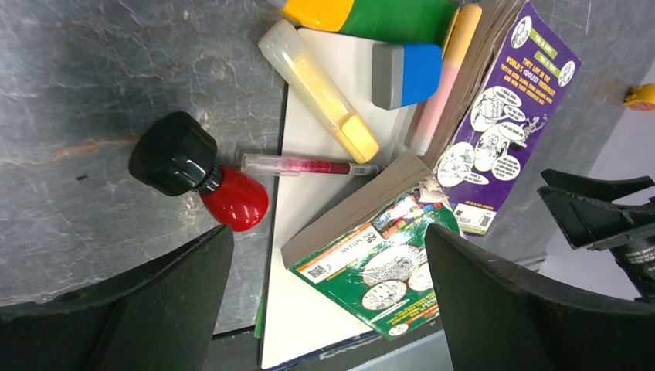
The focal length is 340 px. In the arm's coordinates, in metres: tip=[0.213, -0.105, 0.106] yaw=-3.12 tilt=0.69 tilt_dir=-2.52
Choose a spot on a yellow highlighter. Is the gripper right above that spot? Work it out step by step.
Yellow highlighter: pixel (287, 53)
Going straight down, the gripper lands at: (249, 159)
Offset right in the image ~ 0.027 m
Offset up in the image ~ 0.062 m
Image right, in the arm's axes = (cos(yaw), sin(yaw)) = (cos(-3.12), sin(-3.12)) = (-1.000, -0.022)
Image up, in the arm's axes = (-sin(yaw), cos(yaw)) = (0.022, -1.000)
Move = offset right * image right + offset up * image up = 0.027 * (-1.000, -0.022) + 0.062 * (0.022, -1.000) = (-0.026, -0.063) m
Target = tip + move = (0.213, -0.105) + (-0.026, -0.063) = (0.187, -0.168) m
Length of the move = sqrt((-0.026)**2 + (-0.063)**2) = 0.068 m
Lined up (within 0.02 m)? 0.068 >= 0.02, so no
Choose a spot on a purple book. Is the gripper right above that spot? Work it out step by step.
Purple book: pixel (535, 66)
Going straight down, the gripper lands at: (249, 159)
Offset right in the image ~ 0.245 m
Offset up in the image ~ 0.040 m
Image right, in the arm's axes = (cos(yaw), sin(yaw)) = (cos(-3.12), sin(-3.12)) = (-1.000, -0.022)
Image up, in the arm's axes = (-sin(yaw), cos(yaw)) = (0.022, -1.000)
Move = offset right * image right + offset up * image up = 0.245 * (-1.000, -0.022) + 0.040 * (0.022, -1.000) = (-0.244, -0.045) m
Target = tip + move = (0.213, -0.105) + (-0.244, -0.045) = (-0.031, -0.150) m
Length of the move = sqrt((-0.244)**2 + (-0.045)**2) = 0.248 m
Lined up (within 0.02 m)? 0.248 >= 0.02, so no
